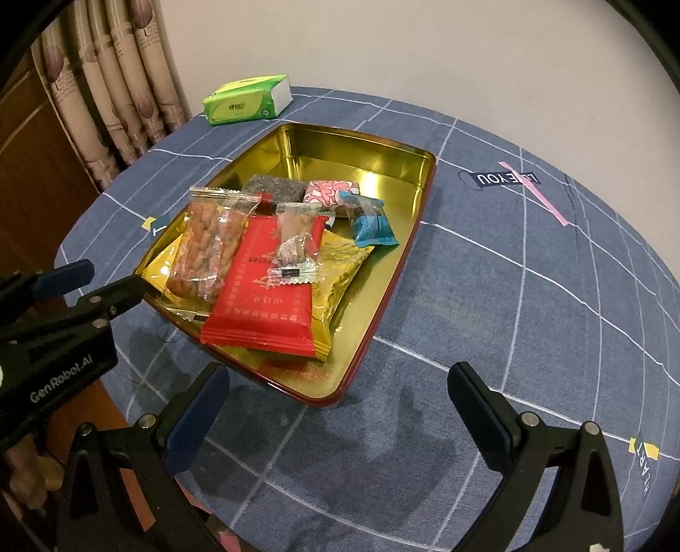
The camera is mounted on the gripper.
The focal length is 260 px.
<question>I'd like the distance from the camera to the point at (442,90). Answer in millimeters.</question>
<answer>around 337 mm</answer>
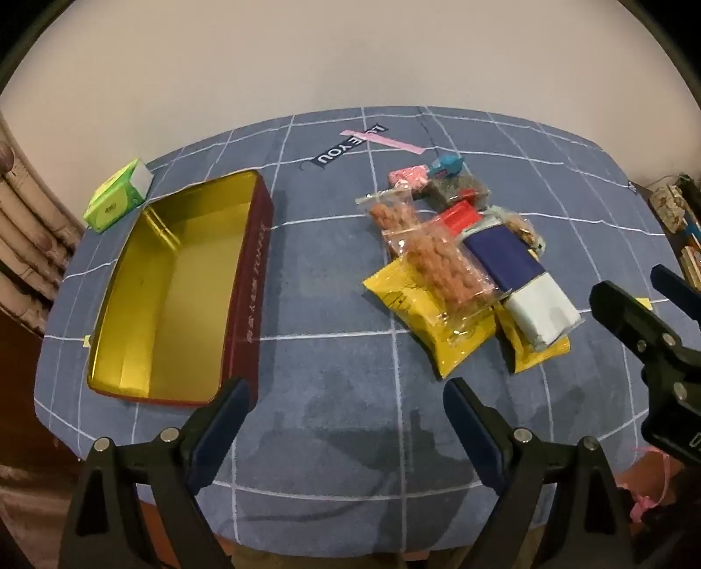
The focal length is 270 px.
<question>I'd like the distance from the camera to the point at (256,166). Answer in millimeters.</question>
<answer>around 338 mm</answer>
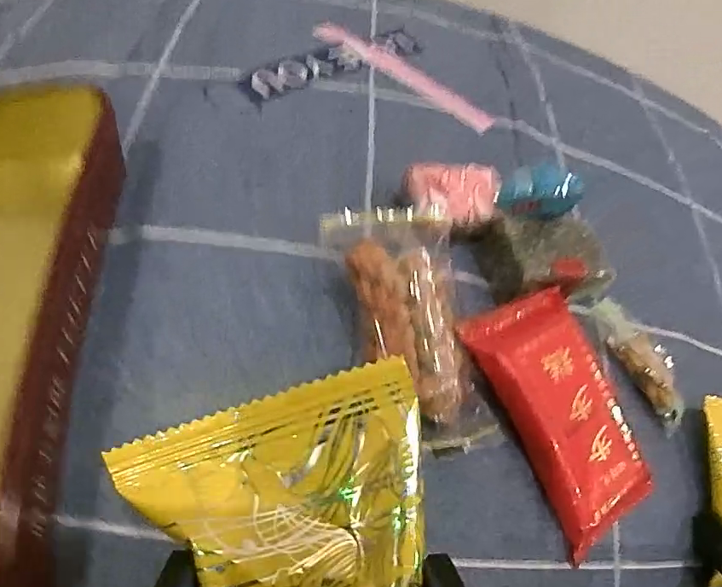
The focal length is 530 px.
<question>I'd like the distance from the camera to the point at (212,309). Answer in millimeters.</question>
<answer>around 208 mm</answer>
